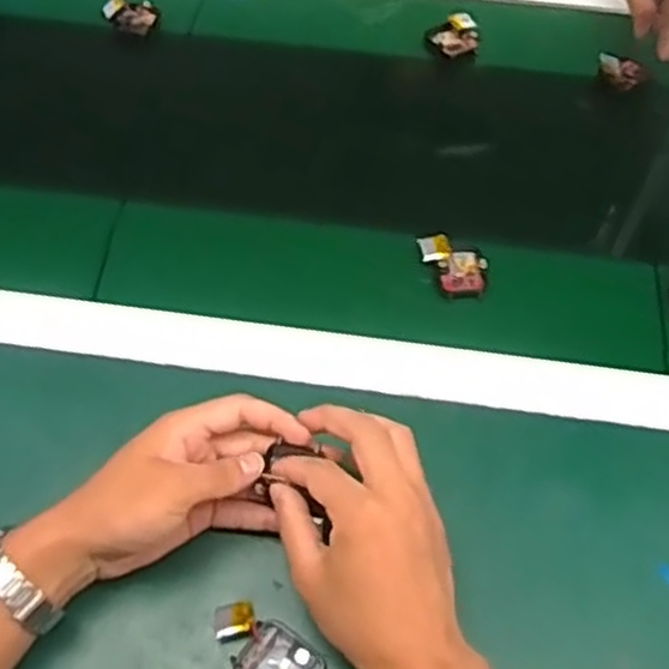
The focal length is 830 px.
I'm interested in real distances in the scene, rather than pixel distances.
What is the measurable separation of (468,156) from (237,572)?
2.999ft

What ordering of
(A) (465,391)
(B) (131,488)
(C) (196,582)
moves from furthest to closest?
(A) (465,391), (C) (196,582), (B) (131,488)

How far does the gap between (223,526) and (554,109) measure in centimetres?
90.1

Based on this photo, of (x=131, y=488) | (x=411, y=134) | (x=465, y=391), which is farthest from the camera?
(x=411, y=134)

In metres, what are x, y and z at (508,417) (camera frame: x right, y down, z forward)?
(0.113, 0.053, 0.548)

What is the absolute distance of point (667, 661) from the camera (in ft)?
1.597

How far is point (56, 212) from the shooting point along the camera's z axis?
63.0 cm

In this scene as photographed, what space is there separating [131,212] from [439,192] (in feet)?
2.541

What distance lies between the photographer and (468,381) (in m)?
0.568

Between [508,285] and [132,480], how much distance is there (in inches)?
11.96

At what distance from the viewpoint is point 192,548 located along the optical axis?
0.503 m

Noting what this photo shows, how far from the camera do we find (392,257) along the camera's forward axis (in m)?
0.603

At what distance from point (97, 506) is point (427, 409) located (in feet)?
0.717

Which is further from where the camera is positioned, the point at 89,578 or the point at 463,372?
the point at 463,372

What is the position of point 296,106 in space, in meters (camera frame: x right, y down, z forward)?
(-0.060, -0.363, 1.298)

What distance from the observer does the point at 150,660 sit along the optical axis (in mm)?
469

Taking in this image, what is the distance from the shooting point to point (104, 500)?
17.36 inches

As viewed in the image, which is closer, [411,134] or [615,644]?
[615,644]

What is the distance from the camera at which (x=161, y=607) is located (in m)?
0.484

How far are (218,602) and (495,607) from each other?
16.2 centimetres

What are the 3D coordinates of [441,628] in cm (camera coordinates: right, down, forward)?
(5.2, 14.2, 41.7)

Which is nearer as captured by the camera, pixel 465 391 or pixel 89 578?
pixel 89 578

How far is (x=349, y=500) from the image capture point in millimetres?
419
